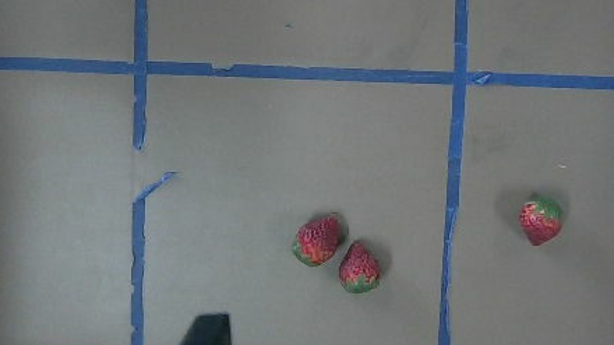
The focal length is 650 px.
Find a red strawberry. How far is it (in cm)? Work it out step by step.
Location: (360, 270)
Edges: (348, 250), (368, 289)
Size in the image = sqrt((368 - 348)^2 + (289 - 250)^2) = 44 px
Actual size ≈ 3.2 cm
Depth = focal length * actual size / size in the image = 650 * 3.2 / 44 = 47.3 cm
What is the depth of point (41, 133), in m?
0.498
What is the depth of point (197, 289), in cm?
50.8
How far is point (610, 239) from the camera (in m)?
0.508
